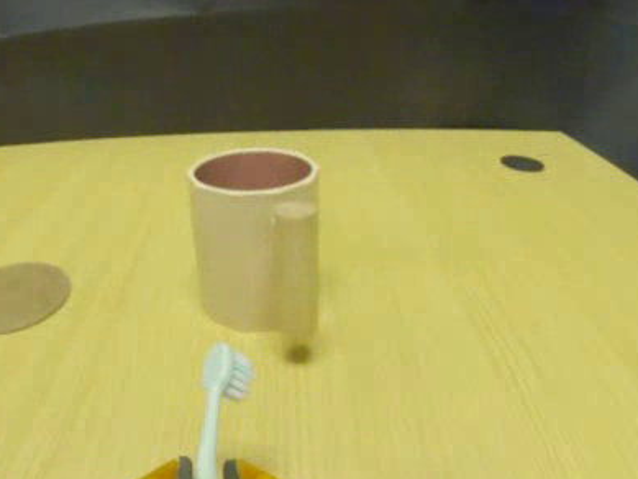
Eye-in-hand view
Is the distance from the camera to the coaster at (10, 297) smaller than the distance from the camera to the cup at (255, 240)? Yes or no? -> no
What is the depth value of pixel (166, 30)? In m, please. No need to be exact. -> 0.60 meters
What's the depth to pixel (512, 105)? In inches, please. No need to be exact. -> 27 inches
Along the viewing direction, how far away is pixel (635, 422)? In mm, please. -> 239 millimeters
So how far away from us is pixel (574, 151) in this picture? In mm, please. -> 653 millimeters
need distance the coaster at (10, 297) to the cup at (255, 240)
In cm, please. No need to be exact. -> 20 centimeters
